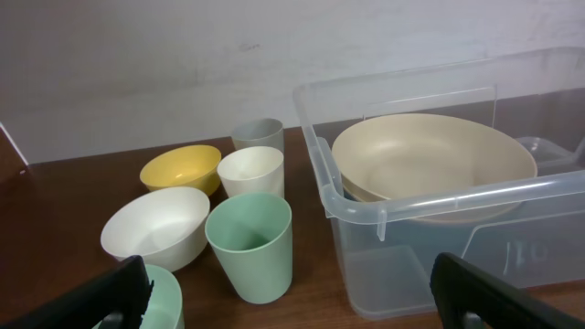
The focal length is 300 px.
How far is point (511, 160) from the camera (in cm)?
32.0
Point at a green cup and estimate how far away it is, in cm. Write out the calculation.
Position in the image: (249, 225)
Edge pixels: (248, 194), (248, 302)
Apparent span = 302 - 194 = 108 px
Real span ~ 9.7 cm
Depth = focal length * real span / apparent span = 300 * 9.7 / 108 = 26.9 cm
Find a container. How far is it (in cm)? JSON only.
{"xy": [516, 92], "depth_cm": 41.9}
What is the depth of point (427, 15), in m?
0.528
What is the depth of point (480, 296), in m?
0.072
